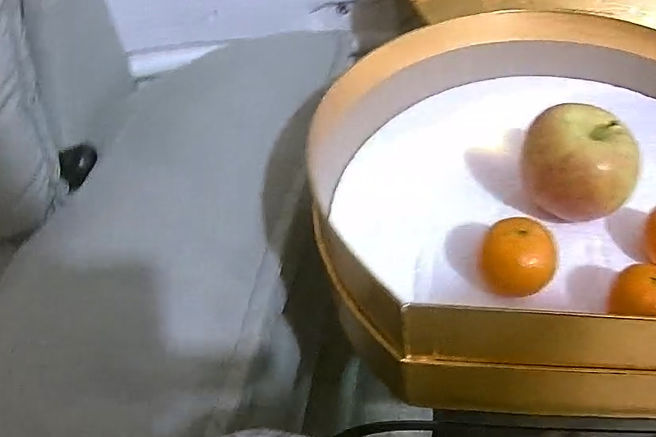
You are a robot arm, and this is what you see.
- Find the depth of the small orange at pixel (518, 250). In cm, please.
- 31.6 centimeters
- Edge to edge, how wide is the small orange at pixel (518, 250) (cm)?
- 4.4 centimeters
